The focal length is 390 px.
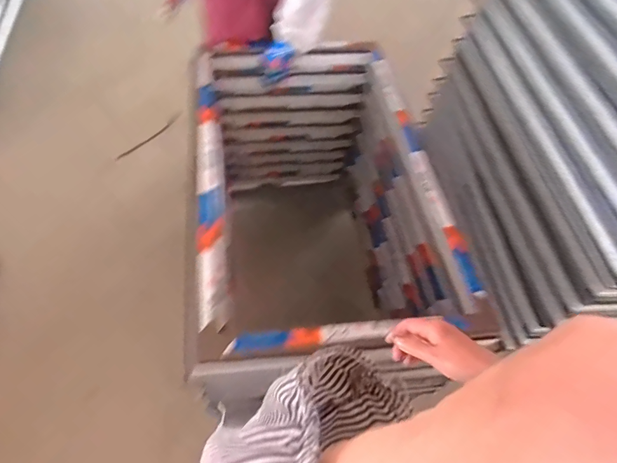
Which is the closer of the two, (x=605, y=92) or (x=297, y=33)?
(x=605, y=92)

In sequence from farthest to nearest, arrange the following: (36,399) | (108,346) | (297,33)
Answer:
(108,346), (36,399), (297,33)

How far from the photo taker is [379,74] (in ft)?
4.08

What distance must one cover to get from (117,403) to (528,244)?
146.9cm

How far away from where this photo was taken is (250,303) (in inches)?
73.99

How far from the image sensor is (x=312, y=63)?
128.3 centimetres

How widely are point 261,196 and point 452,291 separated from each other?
1.15 m

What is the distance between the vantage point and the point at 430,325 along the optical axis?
1.734ft

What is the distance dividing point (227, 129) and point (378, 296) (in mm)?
905

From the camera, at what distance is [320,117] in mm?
1579

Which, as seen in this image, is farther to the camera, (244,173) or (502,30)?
(244,173)

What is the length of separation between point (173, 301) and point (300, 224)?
0.69 meters

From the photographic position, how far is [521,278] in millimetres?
1148

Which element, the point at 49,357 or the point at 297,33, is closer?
the point at 297,33

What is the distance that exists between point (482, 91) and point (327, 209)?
0.80 metres

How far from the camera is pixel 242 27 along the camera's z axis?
1208 mm

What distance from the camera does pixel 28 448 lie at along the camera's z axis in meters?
1.22

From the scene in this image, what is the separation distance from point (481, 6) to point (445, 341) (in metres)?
1.24

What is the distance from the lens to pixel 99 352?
1.48 metres

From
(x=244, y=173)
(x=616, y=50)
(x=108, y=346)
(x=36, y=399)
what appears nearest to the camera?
(x=616, y=50)

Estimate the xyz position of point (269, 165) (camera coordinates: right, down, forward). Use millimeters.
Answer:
(-183, -307, 1784)

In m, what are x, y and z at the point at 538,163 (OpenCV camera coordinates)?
(0.560, -0.166, 1.009)

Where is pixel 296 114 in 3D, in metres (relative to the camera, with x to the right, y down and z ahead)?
(-0.053, -0.475, 1.576)
